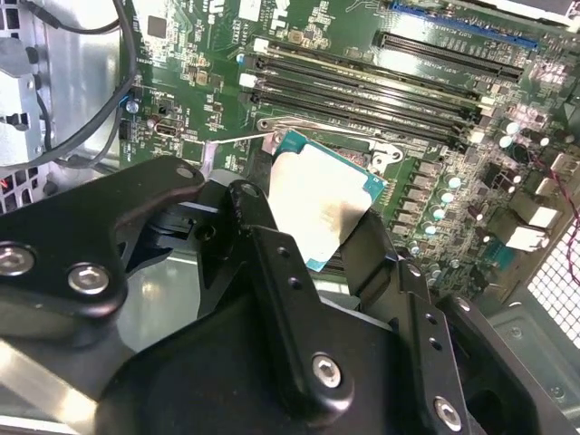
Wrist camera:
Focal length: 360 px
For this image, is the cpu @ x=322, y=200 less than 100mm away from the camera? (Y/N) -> N.
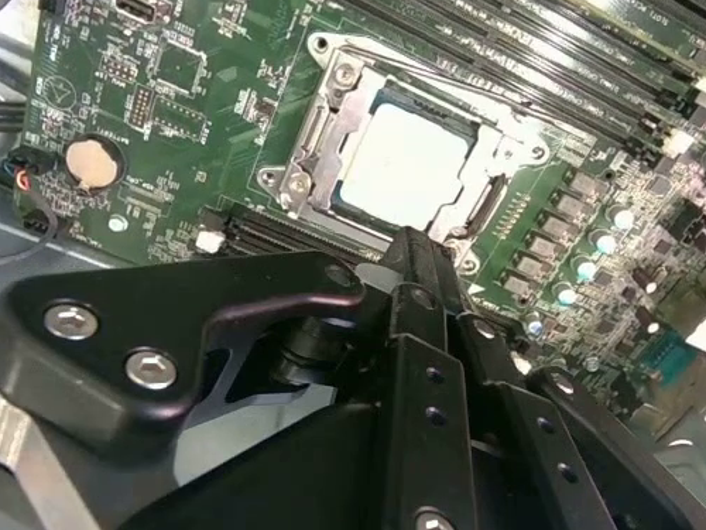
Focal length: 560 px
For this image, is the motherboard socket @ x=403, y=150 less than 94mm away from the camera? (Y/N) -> N.
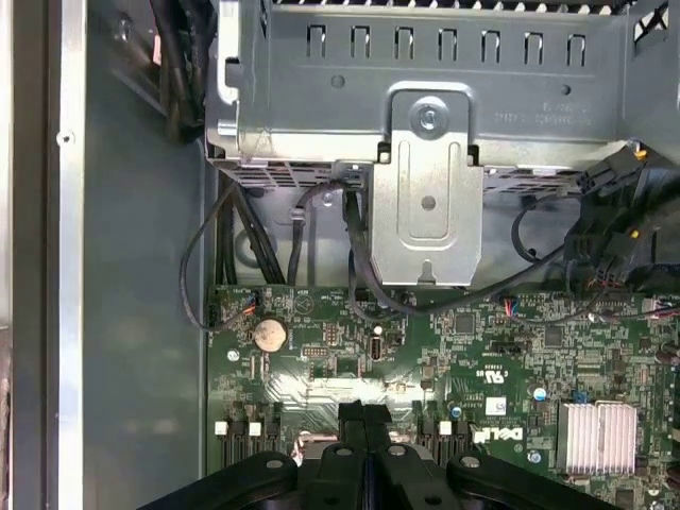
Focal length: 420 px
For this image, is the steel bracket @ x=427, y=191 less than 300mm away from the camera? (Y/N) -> Y.
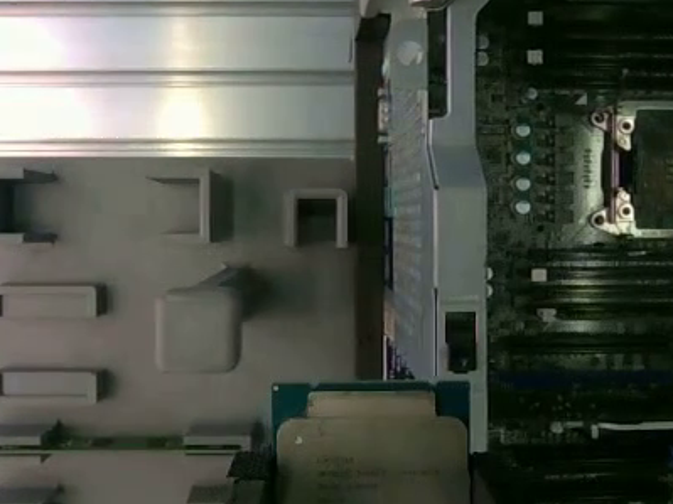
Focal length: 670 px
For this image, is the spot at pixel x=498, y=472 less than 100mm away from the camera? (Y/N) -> N.
